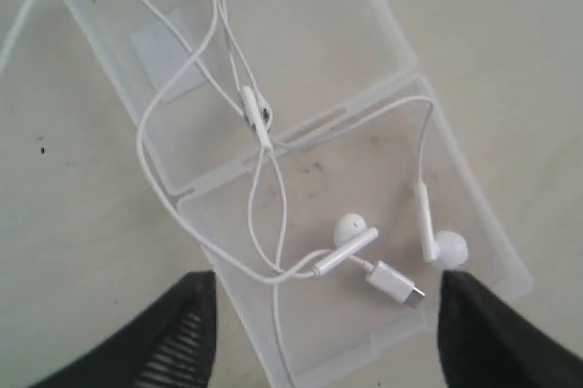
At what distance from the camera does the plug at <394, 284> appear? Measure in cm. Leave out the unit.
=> 21.0
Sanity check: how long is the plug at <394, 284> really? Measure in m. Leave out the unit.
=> 0.025
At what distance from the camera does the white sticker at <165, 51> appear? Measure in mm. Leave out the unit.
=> 212
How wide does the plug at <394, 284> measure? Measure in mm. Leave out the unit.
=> 11
